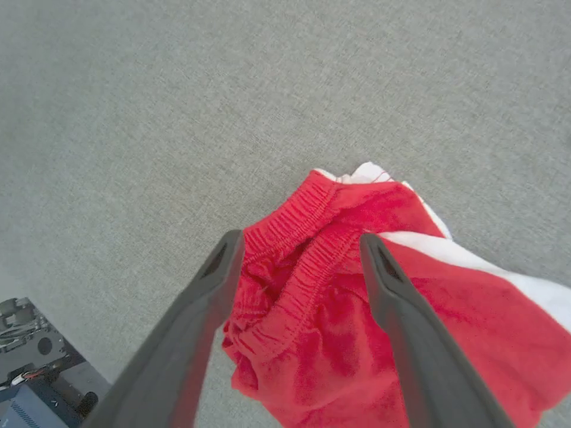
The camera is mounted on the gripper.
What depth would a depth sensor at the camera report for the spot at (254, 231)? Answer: 0.150 meters
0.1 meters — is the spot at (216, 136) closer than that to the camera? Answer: no
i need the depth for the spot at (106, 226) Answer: 0.212 meters
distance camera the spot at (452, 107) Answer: 0.181 meters
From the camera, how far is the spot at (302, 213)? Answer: 0.149 meters
